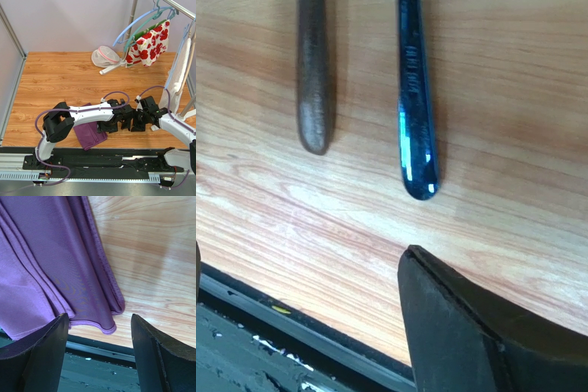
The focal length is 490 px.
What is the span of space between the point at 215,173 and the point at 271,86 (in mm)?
61

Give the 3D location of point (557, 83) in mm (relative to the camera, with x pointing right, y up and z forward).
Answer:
(40, 28, 130)

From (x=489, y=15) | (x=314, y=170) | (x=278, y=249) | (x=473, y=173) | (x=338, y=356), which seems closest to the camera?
(x=489, y=15)

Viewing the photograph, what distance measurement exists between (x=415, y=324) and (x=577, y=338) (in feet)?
0.174

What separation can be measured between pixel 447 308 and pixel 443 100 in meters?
0.066

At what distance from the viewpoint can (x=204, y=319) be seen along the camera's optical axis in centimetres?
28.7

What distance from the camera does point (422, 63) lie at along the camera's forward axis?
13.6cm

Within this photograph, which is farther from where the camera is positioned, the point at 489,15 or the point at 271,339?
the point at 271,339

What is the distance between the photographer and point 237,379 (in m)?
0.307

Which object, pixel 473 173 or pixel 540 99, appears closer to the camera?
pixel 540 99

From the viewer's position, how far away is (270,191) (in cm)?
19.9

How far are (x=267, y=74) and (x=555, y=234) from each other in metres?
0.106

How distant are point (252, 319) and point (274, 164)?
118mm

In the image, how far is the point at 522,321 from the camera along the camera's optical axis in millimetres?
89

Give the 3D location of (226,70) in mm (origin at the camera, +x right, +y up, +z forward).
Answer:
(-61, 47, 173)

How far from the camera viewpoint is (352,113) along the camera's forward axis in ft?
0.527

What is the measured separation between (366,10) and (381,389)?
0.607ft

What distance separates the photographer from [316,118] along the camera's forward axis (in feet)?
0.515

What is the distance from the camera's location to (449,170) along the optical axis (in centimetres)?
15.7

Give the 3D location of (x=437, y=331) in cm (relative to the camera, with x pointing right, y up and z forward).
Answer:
(0.9, -2.9, 10.9)

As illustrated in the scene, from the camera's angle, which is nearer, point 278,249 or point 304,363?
point 278,249

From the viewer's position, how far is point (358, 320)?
22.0 cm

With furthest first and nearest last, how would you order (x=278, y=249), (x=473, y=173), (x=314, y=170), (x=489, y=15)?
1. (x=278, y=249)
2. (x=314, y=170)
3. (x=473, y=173)
4. (x=489, y=15)
